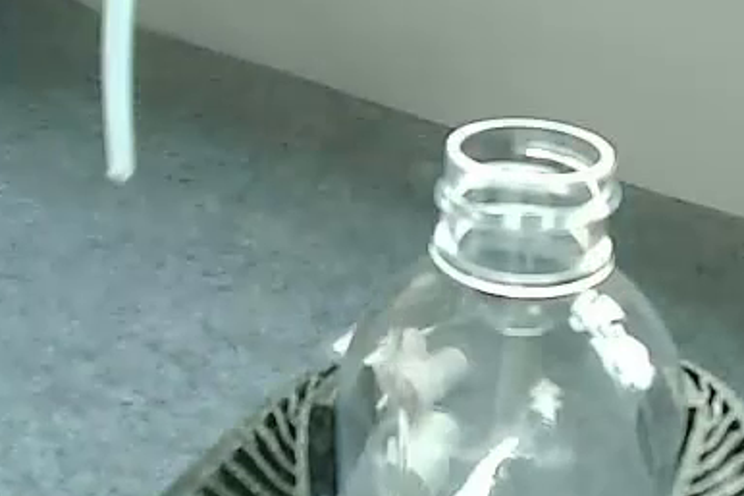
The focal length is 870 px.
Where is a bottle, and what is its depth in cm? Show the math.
Location: (511, 413)
Edge pixels: (338, 393), (683, 407)
Apparent size = √((683 - 338)² + (407 - 393)²) = 345 px
Actual size ≈ 4.2 cm
Depth = focal length · actual size / apparent size = 870 · 4.2 / 345 = 10.6 cm
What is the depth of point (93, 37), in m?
0.60
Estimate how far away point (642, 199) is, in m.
0.48
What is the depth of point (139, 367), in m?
0.32
